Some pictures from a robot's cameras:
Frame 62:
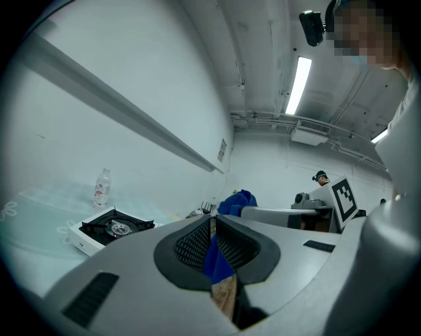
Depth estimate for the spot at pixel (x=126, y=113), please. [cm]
65.8 centimetres
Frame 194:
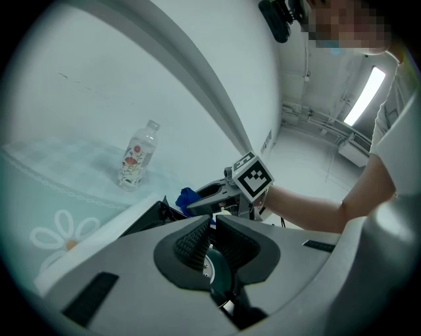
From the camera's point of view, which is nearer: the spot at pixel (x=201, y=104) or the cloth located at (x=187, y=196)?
the cloth located at (x=187, y=196)
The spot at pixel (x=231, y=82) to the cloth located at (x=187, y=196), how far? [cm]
87.1 centimetres
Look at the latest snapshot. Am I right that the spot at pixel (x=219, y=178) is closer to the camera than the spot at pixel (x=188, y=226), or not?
no
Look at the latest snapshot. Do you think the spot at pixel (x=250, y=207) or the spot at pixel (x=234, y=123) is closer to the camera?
the spot at pixel (x=250, y=207)
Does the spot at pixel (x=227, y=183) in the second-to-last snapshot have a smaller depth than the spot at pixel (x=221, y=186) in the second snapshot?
no
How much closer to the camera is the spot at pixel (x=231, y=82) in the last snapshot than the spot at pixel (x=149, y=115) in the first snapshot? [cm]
9.9 centimetres
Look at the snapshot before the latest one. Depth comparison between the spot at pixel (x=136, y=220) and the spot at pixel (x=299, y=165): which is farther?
the spot at pixel (x=299, y=165)
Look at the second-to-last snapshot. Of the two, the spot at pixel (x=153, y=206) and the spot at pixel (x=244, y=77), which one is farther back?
the spot at pixel (x=244, y=77)
